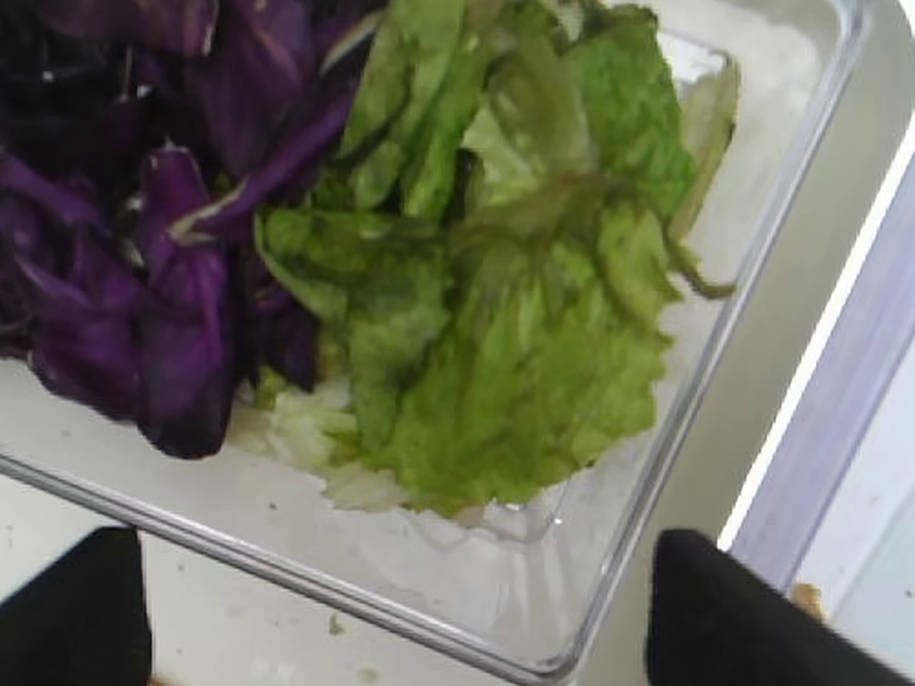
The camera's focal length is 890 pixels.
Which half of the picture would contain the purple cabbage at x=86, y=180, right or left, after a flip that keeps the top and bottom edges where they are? Right.
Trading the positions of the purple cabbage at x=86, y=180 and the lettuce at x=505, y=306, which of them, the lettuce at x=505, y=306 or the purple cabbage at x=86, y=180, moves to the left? The lettuce.
